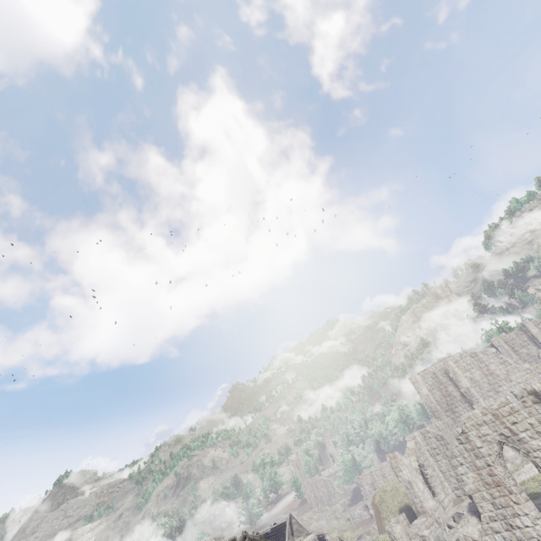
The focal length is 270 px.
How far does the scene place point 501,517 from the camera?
1598 centimetres

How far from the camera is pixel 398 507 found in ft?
92.1

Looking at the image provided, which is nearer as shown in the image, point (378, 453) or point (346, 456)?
point (346, 456)

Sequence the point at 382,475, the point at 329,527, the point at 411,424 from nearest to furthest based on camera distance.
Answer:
the point at 382,475
the point at 329,527
the point at 411,424

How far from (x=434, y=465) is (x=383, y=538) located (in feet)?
29.8

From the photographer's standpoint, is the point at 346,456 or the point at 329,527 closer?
the point at 329,527

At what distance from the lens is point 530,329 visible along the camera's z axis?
37188 millimetres

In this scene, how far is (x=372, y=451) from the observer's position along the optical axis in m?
71.5

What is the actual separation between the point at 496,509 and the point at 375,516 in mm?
18940

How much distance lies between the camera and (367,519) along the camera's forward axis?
45.4 metres

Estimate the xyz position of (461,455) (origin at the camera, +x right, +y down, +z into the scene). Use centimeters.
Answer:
(1264, 1219, 1786)

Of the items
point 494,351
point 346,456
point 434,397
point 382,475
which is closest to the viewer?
point 494,351

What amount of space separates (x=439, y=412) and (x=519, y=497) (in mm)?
22237

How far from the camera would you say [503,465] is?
16.5m

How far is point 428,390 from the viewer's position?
3719cm

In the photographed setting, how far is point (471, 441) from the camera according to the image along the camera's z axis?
17.6m

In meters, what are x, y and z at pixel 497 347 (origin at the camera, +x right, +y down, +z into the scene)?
(32.70, 11.14, 38.97)

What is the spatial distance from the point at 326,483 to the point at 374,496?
165 feet

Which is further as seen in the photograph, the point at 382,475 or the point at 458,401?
the point at 382,475

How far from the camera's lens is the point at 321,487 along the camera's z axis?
7200 centimetres

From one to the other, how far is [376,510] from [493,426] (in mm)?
21454

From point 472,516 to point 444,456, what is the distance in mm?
10099

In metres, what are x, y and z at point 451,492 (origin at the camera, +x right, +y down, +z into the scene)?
(17.11, 20.94, 25.53)
